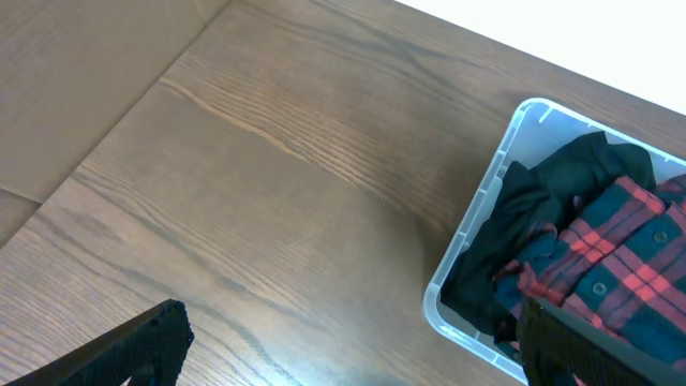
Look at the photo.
Query: what sideways move puts the gripper in line with the plaid shirt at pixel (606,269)?
Result: right by 0.234 m
Query: what's the forward distance to the container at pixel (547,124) from the fingertips along the approach axis
Result: about 0.313 m
Query: Could you estimate how far the green cloth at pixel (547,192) is from the fingertips of the gripper?
Result: about 0.331 m
Query: Approach-axis distance from fingertips to the plaid shirt, please.
Result: about 0.178 m
Query: Relative to the gripper, how far over to the left or right is the container?
Result: right by 0.226 m
